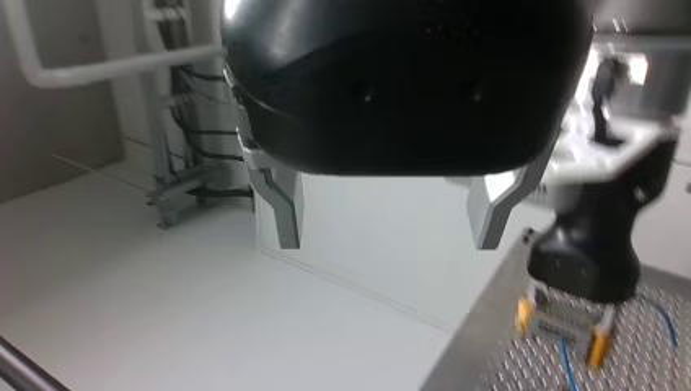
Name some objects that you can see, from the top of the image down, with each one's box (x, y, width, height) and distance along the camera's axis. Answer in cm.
- white metal tube frame: [2, 0, 221, 88], 134.0 cm
- gray metal stand: [134, 11, 89, 219], 197.5 cm
- textured metal plate: [481, 285, 210, 106], 56.0 cm

